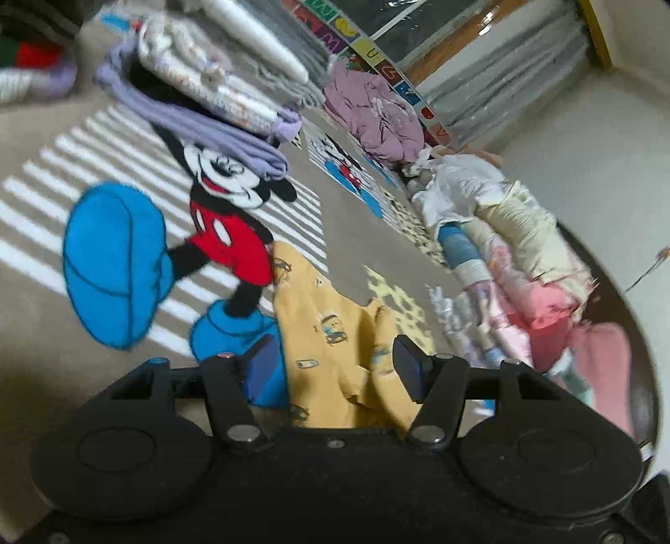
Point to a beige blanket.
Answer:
(55, 301)

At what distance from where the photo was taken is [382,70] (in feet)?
4.54

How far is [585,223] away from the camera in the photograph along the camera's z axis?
119.4 cm

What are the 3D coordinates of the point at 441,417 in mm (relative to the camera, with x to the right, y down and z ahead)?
(24, 35, 64)

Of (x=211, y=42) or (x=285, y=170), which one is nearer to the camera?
(x=211, y=42)

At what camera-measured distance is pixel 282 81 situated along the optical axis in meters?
0.31

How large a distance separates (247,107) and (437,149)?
4.803 ft

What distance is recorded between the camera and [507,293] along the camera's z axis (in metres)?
0.81

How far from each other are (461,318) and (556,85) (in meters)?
2.06

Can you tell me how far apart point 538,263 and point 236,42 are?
872 mm

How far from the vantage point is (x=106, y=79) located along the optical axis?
0.21 meters

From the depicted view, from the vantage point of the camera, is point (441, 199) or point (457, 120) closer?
point (441, 199)

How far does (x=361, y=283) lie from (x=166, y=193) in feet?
0.83

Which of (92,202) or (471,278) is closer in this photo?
(92,202)

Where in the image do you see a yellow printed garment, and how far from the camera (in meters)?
(331,331), 0.270 meters

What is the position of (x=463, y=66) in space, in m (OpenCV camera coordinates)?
(0.724, -1.158, 1.397)

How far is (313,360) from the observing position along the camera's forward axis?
0.23 metres

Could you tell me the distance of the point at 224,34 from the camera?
239mm

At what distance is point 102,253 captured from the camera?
145 millimetres
